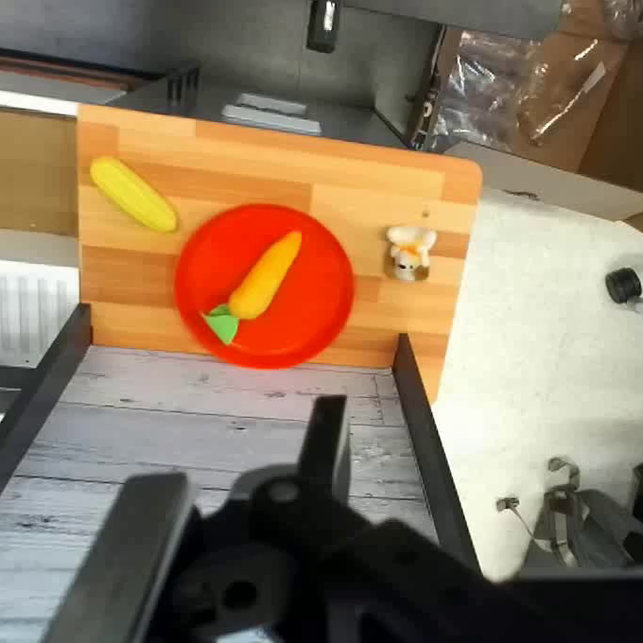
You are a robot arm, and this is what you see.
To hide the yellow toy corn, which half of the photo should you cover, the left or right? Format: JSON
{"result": "left"}

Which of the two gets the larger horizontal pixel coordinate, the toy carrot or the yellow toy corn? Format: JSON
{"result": "the toy carrot"}

